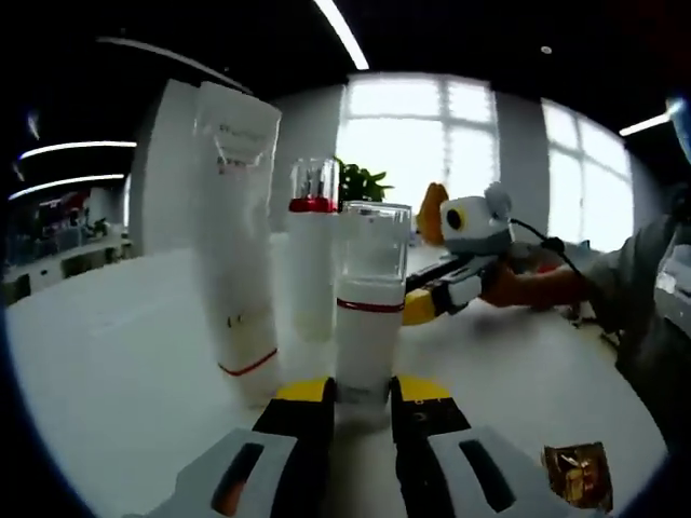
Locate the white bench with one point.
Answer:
(108, 356)

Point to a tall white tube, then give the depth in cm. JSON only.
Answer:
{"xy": [235, 248], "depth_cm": 9.9}

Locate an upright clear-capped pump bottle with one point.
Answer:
(368,301)

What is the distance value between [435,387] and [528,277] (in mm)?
249

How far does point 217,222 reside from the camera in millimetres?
89

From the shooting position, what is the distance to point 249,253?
107 millimetres

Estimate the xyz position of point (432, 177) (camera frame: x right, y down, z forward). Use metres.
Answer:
(0.772, -0.978, 2.124)

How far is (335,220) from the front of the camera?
19.7cm

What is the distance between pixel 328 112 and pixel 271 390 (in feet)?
9.205

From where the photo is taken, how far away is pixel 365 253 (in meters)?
0.091

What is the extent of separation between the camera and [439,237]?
116.5 cm

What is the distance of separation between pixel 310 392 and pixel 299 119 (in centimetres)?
294.6

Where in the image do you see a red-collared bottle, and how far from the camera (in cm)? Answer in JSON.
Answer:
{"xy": [311, 254], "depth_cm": 19.2}

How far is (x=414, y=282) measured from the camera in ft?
0.809

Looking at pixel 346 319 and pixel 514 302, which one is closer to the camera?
pixel 346 319

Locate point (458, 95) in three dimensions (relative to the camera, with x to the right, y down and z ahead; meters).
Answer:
(1.124, -1.972, 1.794)

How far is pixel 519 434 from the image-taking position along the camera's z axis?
89mm

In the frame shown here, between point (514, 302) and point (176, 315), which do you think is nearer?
point (176, 315)

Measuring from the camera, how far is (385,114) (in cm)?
207.4

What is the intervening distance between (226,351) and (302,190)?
0.140m

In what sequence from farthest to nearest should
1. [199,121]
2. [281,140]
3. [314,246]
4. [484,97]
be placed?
[281,140], [484,97], [314,246], [199,121]
